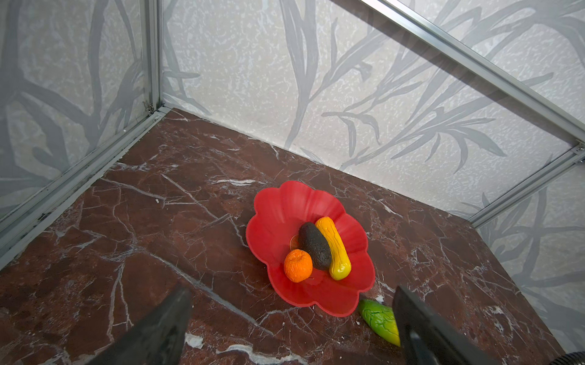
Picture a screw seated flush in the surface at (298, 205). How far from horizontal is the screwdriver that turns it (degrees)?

48 degrees

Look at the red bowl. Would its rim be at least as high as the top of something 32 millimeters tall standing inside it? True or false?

true

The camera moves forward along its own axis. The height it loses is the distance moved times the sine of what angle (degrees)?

38 degrees

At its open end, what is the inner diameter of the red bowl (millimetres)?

233 millimeters

